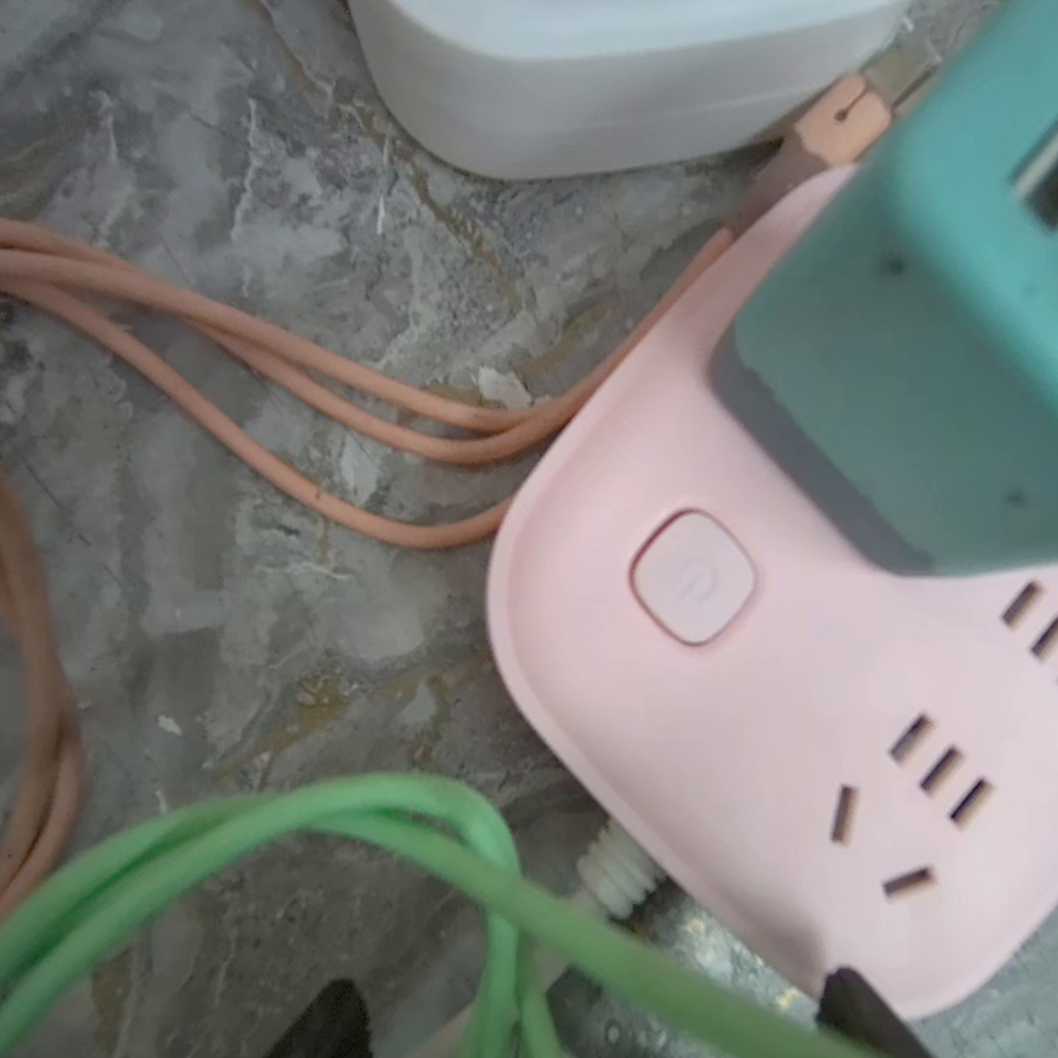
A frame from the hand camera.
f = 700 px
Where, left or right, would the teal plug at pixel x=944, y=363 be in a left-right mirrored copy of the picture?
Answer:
left
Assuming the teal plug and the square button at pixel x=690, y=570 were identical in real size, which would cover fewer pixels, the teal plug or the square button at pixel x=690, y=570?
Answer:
the square button
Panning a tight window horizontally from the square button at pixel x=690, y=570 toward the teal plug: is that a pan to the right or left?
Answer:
right
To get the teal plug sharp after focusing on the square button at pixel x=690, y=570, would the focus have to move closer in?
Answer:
yes
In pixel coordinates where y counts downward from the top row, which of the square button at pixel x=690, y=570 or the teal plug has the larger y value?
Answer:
the square button
